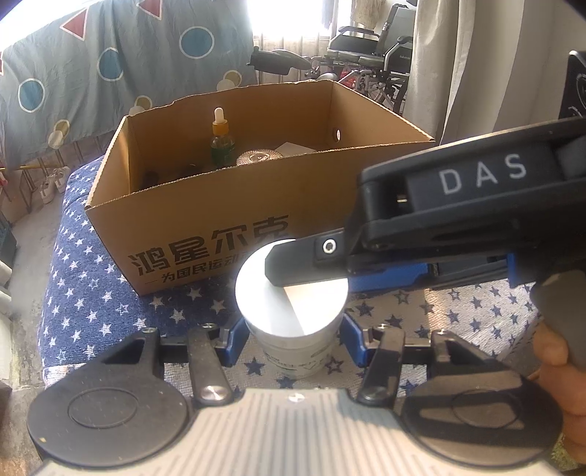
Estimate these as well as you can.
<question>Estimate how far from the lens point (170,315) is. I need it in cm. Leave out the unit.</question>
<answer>23.3</answer>
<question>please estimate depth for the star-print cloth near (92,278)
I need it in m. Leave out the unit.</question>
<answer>0.257</answer>
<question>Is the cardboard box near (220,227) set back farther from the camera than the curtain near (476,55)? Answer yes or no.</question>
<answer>no</answer>
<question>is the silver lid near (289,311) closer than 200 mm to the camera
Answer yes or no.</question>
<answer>yes</answer>
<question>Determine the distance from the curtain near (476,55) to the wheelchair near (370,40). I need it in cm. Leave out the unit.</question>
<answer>102.1</answer>
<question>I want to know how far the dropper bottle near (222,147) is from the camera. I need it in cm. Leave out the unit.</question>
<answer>33.2</answer>
